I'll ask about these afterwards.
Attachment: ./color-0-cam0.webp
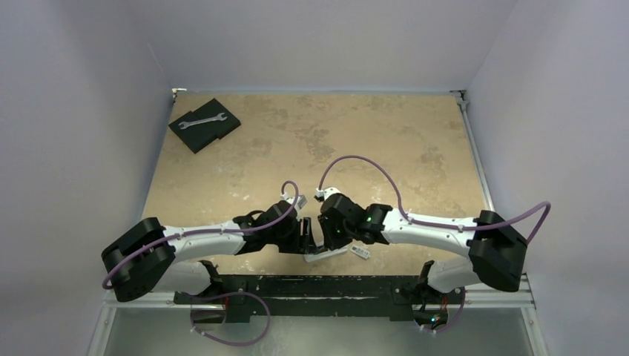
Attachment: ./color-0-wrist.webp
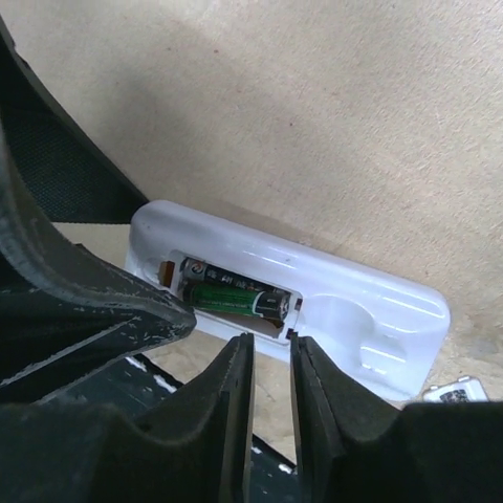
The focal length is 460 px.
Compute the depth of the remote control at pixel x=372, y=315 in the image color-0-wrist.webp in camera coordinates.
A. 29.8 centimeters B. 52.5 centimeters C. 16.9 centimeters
C
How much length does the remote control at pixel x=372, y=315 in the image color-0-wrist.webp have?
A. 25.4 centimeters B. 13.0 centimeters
B
